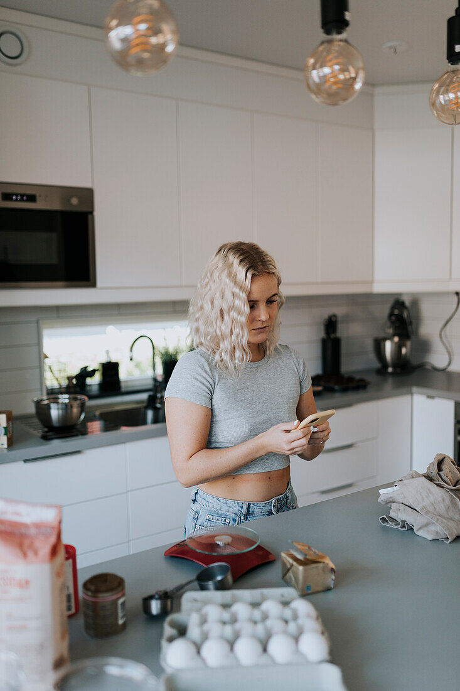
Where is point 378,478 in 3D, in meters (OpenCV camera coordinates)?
(0.85, 0.77, 3.42)

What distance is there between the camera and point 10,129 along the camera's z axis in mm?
2369

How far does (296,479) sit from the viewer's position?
305 centimetres

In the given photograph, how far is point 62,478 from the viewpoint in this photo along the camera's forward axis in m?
2.37

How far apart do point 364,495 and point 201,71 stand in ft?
7.03

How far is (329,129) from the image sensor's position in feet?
10.9

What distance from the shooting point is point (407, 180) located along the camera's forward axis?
11.5ft

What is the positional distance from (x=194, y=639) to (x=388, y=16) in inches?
97.7

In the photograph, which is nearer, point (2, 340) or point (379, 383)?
point (2, 340)

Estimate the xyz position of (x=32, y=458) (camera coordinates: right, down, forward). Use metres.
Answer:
(-0.76, 0.44, 2.29)

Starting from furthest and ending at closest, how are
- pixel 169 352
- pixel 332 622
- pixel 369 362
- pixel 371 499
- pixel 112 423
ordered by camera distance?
pixel 369 362 → pixel 169 352 → pixel 112 423 → pixel 371 499 → pixel 332 622

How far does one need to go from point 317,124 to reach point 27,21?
1.58 m

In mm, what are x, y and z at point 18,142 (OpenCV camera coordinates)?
(-848, -814, 2387)

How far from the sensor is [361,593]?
3.89ft

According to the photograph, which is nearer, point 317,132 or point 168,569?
point 168,569

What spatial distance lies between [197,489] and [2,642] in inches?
36.8

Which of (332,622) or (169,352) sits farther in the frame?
(169,352)

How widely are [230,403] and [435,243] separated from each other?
7.67 ft

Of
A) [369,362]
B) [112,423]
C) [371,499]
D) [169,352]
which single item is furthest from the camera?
[369,362]

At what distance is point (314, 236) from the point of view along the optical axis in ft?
11.0

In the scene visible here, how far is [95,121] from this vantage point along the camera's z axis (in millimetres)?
2562

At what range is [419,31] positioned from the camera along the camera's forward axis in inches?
103

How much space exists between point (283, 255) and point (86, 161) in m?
1.17
